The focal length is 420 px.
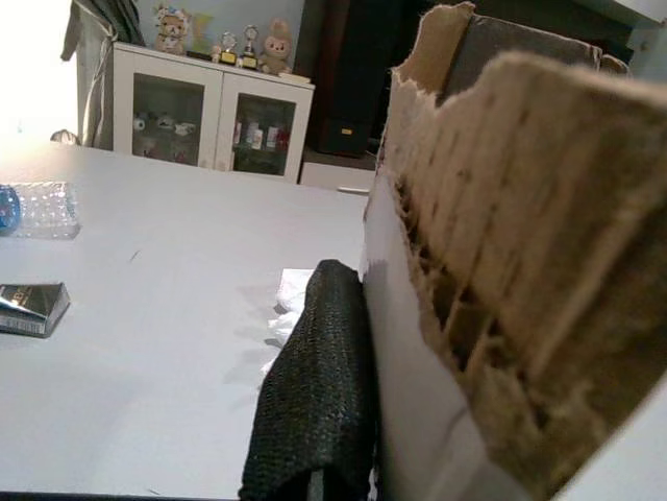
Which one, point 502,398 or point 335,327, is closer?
point 502,398

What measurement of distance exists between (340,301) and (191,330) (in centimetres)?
32.3

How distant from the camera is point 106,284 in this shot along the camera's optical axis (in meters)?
0.403

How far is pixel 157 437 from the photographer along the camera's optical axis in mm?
264

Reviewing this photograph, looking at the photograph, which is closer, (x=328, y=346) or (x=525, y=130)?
(x=525, y=130)

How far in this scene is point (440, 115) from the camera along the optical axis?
0.064 meters

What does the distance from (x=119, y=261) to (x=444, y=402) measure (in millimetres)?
460

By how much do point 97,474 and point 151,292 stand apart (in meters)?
0.195

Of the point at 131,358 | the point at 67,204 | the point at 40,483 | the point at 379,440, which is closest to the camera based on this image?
the point at 379,440

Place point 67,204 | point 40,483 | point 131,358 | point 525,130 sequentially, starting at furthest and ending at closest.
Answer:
point 67,204 → point 131,358 → point 40,483 → point 525,130

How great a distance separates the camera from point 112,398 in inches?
11.15

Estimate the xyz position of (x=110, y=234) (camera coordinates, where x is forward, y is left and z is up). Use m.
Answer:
(0.502, 0.264, 0.013)

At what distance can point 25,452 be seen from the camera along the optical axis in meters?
0.238

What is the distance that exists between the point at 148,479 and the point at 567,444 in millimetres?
259

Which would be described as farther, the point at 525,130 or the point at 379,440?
the point at 379,440

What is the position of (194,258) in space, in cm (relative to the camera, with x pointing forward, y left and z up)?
(48.7, 15.9, -1.5)

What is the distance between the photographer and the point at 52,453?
241 millimetres

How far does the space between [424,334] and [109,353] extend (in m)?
0.325

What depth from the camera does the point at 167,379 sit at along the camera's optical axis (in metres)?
0.308

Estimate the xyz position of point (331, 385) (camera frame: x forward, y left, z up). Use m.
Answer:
(0.062, 0.000, -0.021)

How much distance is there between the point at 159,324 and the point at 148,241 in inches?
6.78

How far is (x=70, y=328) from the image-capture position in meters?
0.337

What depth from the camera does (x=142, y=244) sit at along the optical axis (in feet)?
1.618
